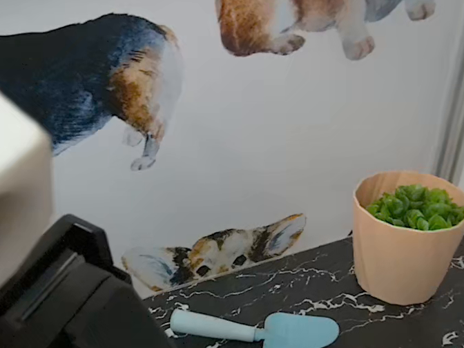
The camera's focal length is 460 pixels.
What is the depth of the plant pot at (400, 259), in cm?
49.9
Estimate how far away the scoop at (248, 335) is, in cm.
53.4
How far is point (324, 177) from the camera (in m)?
0.690
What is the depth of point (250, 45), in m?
0.553
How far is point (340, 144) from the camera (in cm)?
66.9
